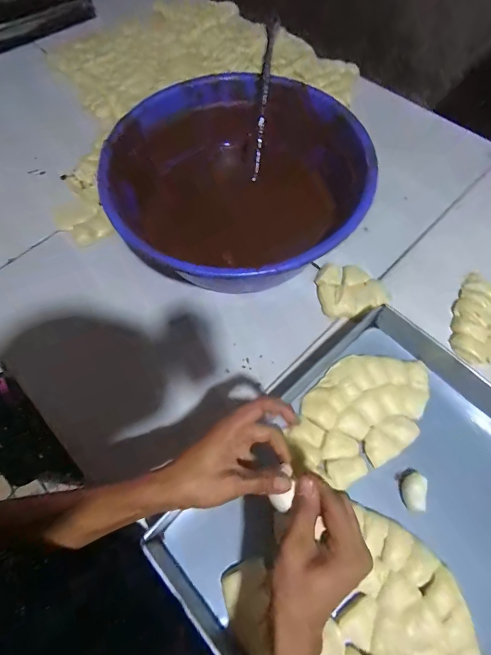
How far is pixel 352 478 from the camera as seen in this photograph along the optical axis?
1.597ft

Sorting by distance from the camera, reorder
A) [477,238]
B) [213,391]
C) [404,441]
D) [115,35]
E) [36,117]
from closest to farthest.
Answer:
1. [404,441]
2. [213,391]
3. [477,238]
4. [115,35]
5. [36,117]

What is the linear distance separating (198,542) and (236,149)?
27.48 inches

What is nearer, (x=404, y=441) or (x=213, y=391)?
(x=404, y=441)

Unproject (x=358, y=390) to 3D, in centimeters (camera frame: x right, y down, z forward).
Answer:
(16.6, 9.3, 52.1)

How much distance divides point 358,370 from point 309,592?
32.2cm

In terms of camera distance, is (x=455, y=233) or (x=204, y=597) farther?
(x=455, y=233)

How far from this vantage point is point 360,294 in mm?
607

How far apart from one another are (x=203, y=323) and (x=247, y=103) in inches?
16.78

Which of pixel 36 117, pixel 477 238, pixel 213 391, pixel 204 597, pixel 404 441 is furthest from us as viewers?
pixel 36 117

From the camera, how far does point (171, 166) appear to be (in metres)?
0.74

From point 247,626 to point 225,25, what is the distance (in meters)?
1.22

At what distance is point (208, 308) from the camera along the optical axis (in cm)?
66.0

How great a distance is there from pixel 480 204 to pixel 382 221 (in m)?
0.20

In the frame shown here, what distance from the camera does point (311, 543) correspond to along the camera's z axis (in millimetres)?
287

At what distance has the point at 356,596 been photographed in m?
0.43

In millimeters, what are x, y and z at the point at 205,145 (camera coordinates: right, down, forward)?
(-81, -372, 724)

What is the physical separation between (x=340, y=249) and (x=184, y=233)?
1.290 ft

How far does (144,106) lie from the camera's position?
61.8cm

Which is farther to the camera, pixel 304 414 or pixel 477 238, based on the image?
pixel 477 238

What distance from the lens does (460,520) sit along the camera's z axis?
0.59 metres

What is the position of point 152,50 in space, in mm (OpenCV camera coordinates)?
(-240, -718, 918)

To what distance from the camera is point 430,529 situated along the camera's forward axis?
23.86 inches
